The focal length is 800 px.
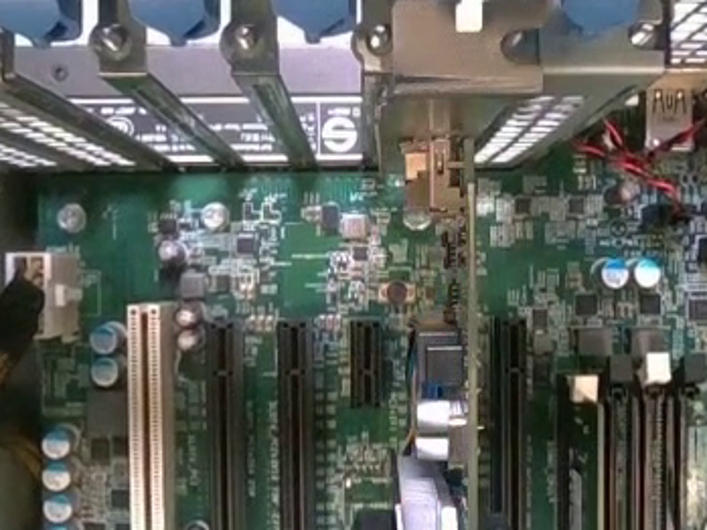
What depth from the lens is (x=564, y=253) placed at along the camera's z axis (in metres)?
0.232

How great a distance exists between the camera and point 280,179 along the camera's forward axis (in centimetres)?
23.4

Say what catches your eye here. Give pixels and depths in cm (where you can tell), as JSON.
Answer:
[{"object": "board", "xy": [274, 263], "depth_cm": 23.3}, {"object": "gpu", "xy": [432, 405]}]

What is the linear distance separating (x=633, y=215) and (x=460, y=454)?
11.8cm

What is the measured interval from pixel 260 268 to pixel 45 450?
3.12 inches

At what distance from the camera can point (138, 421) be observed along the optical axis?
8.68 inches

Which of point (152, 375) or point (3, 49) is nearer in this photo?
point (3, 49)

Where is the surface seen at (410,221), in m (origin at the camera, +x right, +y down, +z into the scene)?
(0.017, -0.013, 0.232)

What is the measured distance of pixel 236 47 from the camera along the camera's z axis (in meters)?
0.124

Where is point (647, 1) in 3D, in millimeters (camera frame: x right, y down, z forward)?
(45, -41, 122)

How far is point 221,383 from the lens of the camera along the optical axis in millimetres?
225

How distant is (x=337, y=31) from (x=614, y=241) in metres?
0.139

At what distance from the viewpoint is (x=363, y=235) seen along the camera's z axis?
0.231 metres

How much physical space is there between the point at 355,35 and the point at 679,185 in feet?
0.471

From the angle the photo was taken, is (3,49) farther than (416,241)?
No

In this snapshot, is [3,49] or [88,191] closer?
[3,49]

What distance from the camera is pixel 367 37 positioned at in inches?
4.88

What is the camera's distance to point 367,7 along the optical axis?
0.401 feet
